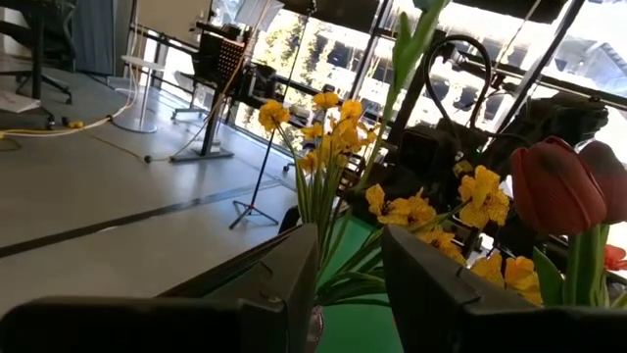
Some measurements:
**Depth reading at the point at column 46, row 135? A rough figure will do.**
approx. 2.4 metres

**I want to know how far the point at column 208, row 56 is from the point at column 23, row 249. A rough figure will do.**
approx. 1.6 metres

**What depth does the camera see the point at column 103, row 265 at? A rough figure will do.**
approx. 1.5 metres

